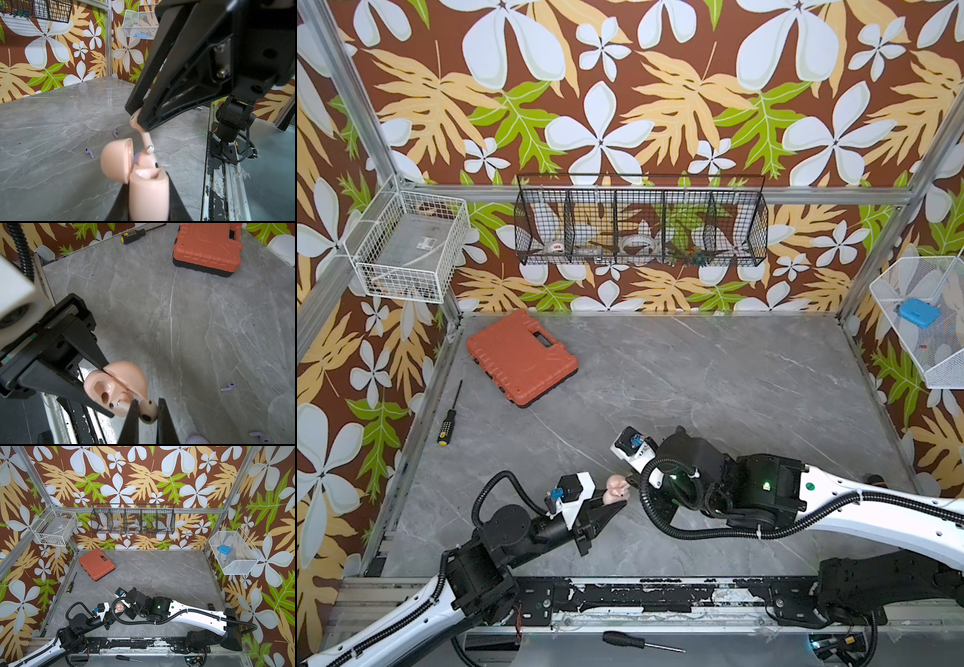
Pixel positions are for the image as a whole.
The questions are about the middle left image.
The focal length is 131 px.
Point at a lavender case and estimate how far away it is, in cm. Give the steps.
Pixel: (198, 442)
Edge pixels: (186, 442), (208, 442)
Size in the image = 208 - 186 = 22 px
Physical size ≈ 4.1 cm
Depth = focal length · physical size / size in the image = 131 · 4.1 / 22 = 24.4 cm
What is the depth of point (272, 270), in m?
0.423
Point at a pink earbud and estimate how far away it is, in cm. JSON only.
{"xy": [148, 412], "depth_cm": 8.9}
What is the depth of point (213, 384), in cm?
30.3
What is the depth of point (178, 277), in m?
0.415
